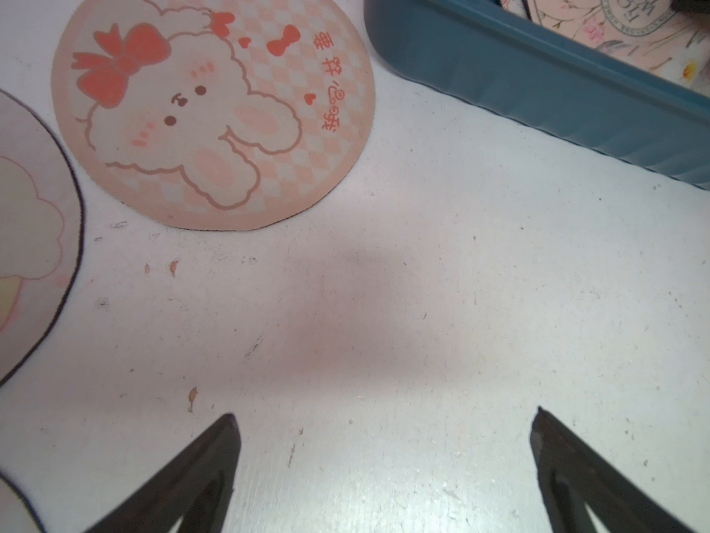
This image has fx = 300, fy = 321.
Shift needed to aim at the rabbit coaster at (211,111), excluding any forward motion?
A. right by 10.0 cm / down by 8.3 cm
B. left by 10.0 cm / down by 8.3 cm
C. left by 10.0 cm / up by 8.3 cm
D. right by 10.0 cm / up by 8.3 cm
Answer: C
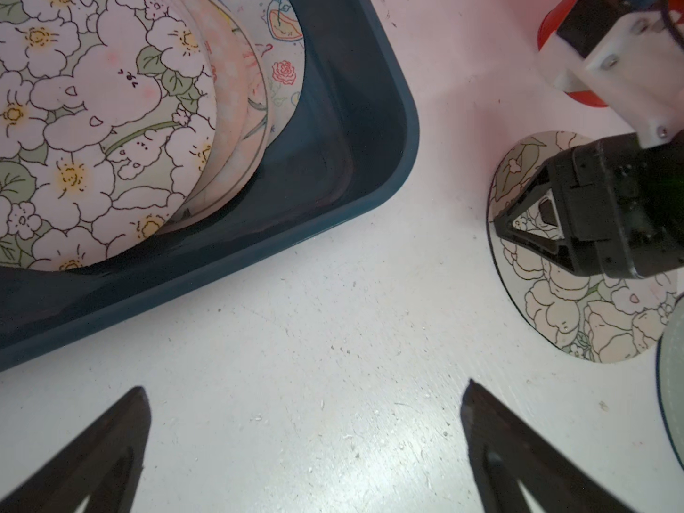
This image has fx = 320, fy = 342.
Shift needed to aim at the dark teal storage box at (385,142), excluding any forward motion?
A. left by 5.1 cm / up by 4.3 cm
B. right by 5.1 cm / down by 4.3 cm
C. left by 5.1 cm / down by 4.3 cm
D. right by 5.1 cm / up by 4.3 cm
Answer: D
